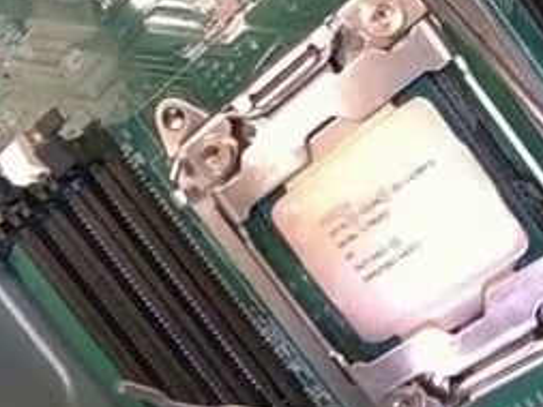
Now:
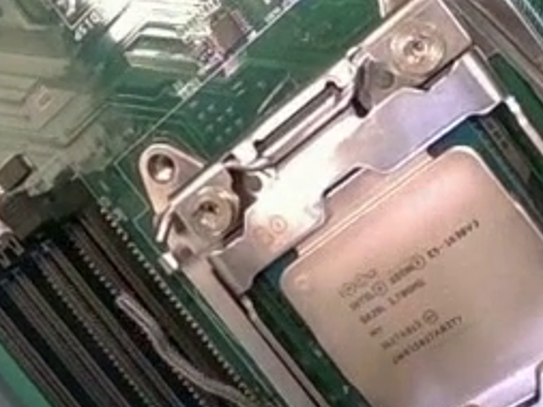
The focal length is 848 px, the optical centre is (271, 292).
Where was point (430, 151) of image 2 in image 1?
[393, 101]
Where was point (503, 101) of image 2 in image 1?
[452, 60]
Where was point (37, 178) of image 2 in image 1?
[70, 127]
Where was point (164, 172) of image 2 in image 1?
[175, 122]
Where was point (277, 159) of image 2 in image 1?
[269, 110]
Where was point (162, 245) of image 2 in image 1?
[173, 183]
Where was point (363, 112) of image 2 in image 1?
[339, 69]
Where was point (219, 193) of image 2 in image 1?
[221, 139]
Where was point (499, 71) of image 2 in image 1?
[450, 35]
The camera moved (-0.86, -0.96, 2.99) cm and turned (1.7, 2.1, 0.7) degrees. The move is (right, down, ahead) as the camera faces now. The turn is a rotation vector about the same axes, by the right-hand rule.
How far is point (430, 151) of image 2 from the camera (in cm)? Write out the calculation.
In image 1: (393, 101)
Lens distortion: small
Corrected for the turn = (393, 101) rotated by (-1.7, -2.1, -0.7) degrees = (359, 127)
Disparity in x = 359 − 430 = -71 px
Pixels from centre = 359 − 271 = 88 px
Depth = (focal length × move right − pixels from centre × move ahead) ÷ disparity = (848 × (-0.86) − 88 × 2.99) ÷ (-71) = (-729.28 − 263.12) ÷ (-71) = -992.4 ÷ (-71) = 14.0 cm
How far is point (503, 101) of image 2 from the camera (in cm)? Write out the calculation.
In image 1: (452, 60)
Lens distortion: small
Corrected for the turn = (452, 60) rotated by (-1.7, -2.1, -0.7) degrees = (416, 86)
Disparity in x = 416 − 503 = -87 px
Pixels from centre = 416 − 271 = 145 px
Depth = (focal length × move right − pixels from centre × move ahead) ÷ disparity = (848 × (-0.86) − 145 × 2.99) ÷ (-87) = (-729.28 − 433.55) ÷ (-87) = -1162.83 ÷ (-87) = 13.4 cm
